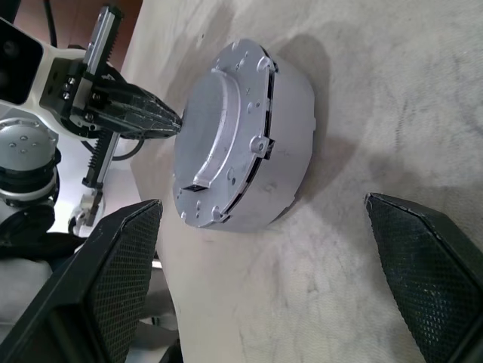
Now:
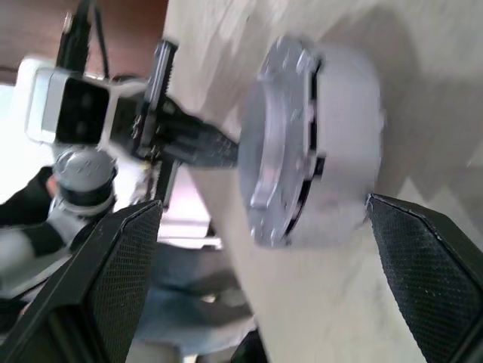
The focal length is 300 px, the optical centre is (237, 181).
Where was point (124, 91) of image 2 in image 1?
[61, 54]
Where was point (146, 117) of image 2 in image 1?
[81, 79]
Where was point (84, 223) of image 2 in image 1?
[14, 209]
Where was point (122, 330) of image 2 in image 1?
on the gripper
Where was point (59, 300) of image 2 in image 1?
on the gripper
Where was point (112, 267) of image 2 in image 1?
on the gripper
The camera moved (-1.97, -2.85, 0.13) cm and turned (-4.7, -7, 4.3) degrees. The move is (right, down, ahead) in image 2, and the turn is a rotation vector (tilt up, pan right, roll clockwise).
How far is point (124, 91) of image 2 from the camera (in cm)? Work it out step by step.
In image 1: (61, 54)
Lens distortion: small
Without the rotation = (61, 54) rotated by (4.7, 7, -4.3) degrees = (93, 45)
Disparity in y = 45 - 91 = -46 px
Pixels from centre = 45 - 181 = -136 px
Depth = (focal length × move down - pixels from centre × move ahead) / disparity = (300 × (-2.85) - (-136) × 0.13) / (-46) = (-855 - (-17.68)) / (-46) = -837.32 / (-46) = 18.2 cm
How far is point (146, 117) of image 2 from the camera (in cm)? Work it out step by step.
In image 1: (81, 79)
Lens distortion: small
Without the rotation = (81, 79) rotated by (4.7, 7, -4.3) degrees = (113, 68)
Disparity in y = 68 - 117 = -49 px
Pixels from centre = 68 - 181 = -113 px
Depth = (focal length × move down - pixels from centre × move ahead) / disparity = (300 × (-2.85) - (-113) × 0.13) / (-49) = (-855 - (-14.69)) / (-49) = -840.31 / (-49) = 17.1 cm
